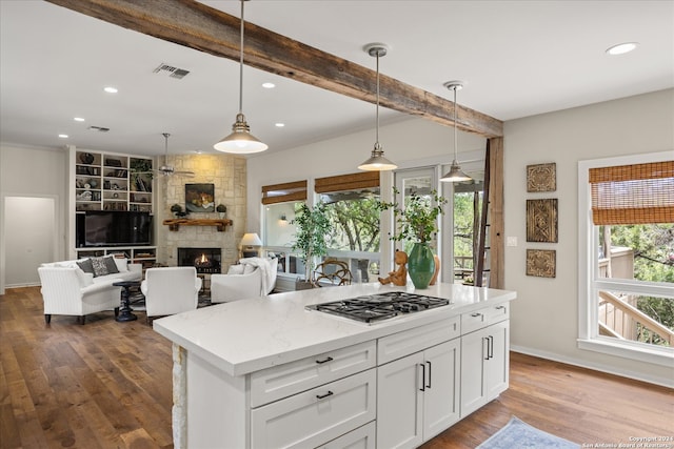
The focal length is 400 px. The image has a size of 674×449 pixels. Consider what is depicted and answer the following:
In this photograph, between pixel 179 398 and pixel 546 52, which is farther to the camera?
pixel 546 52

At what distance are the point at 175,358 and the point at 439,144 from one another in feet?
13.4

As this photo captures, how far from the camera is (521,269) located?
14.7 feet

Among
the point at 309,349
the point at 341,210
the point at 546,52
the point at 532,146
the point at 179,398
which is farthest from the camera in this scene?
the point at 341,210

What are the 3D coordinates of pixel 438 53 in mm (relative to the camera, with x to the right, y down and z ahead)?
(735, -1242, 2918)

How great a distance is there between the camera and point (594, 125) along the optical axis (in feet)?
13.0

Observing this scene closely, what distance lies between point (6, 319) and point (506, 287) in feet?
21.8

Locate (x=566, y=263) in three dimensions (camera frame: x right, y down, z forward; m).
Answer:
(2.36, 0.40, 4.16)

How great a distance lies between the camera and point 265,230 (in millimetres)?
8203

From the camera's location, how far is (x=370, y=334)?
1962mm

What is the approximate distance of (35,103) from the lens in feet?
15.8

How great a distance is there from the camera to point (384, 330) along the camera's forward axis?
2.05 m

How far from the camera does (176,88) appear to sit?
420 cm

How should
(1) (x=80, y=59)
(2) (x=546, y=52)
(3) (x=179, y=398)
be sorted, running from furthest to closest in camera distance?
1. (1) (x=80, y=59)
2. (2) (x=546, y=52)
3. (3) (x=179, y=398)

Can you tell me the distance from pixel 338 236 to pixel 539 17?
4.64 m

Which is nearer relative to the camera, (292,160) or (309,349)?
(309,349)

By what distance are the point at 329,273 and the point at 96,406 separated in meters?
4.08

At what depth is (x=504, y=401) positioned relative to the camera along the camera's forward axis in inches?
124

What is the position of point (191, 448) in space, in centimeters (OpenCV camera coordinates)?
(-71, 110, 197)

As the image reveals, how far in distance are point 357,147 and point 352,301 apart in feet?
12.8

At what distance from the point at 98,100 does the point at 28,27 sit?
1.82 metres

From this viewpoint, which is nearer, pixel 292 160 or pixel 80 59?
pixel 80 59

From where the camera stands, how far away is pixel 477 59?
3004mm
